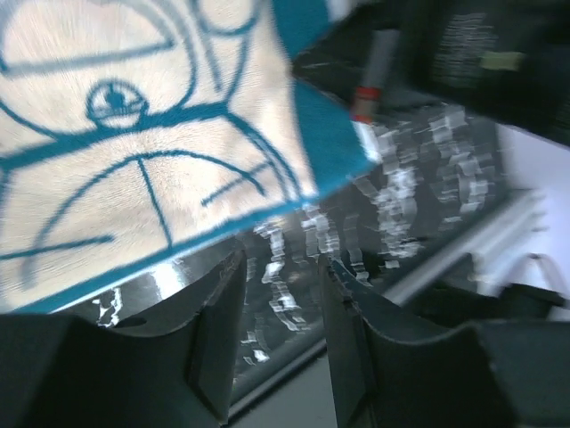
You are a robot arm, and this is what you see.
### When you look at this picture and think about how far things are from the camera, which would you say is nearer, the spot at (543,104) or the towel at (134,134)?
Closer: the spot at (543,104)

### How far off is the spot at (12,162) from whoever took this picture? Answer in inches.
8.6 in.

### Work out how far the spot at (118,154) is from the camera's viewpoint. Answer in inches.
That's 9.7 in.

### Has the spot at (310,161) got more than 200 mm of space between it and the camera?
Yep

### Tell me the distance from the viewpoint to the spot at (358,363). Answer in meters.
That's 0.068 m.

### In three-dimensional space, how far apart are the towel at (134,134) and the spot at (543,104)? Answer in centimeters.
~24.0 cm

